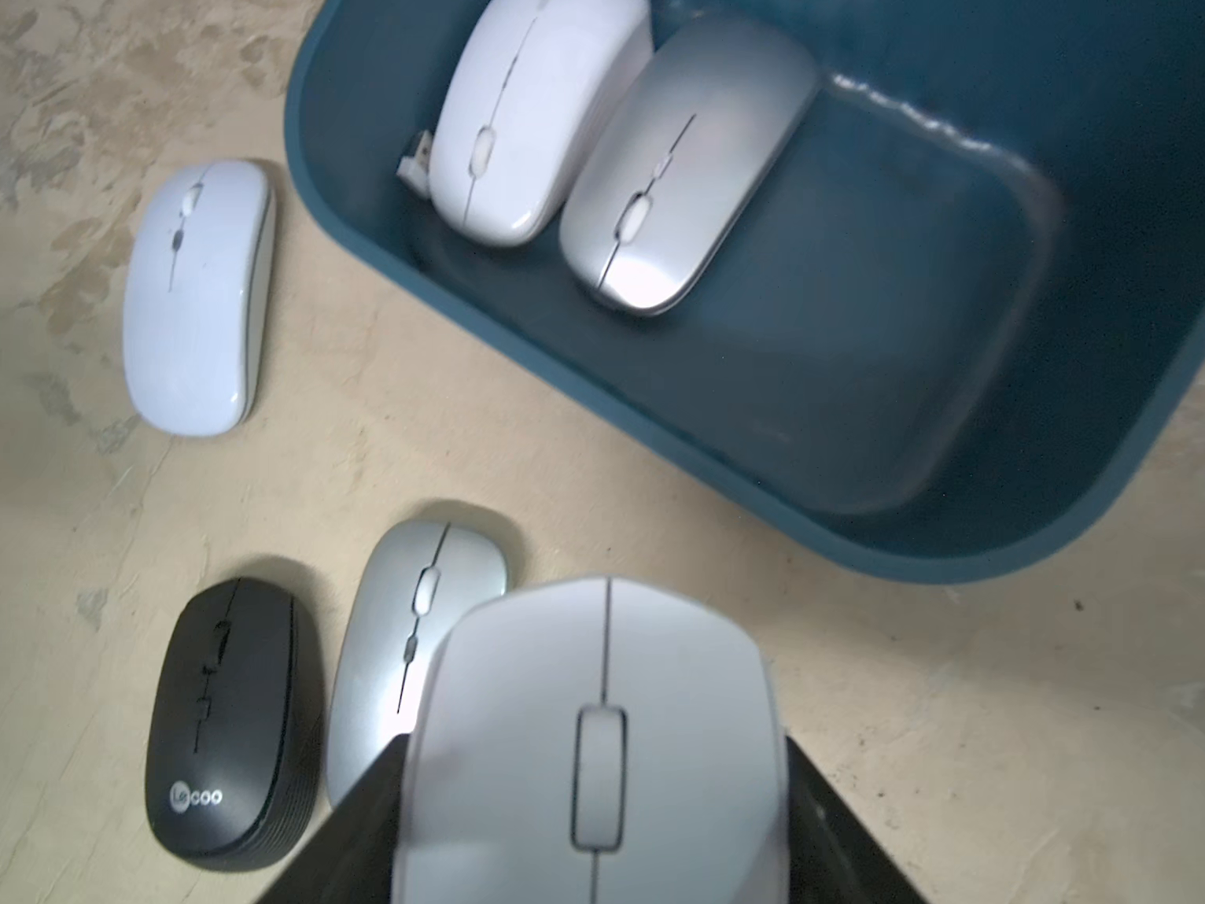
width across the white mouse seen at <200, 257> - 5.6 cm
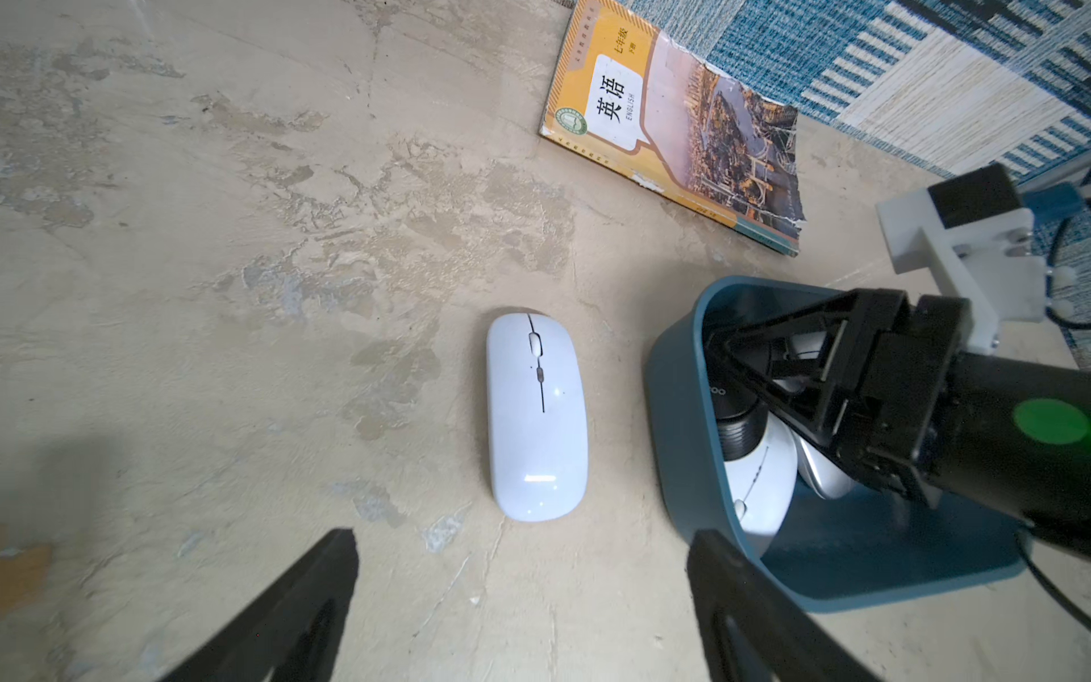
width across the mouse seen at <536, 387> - 5.4 cm
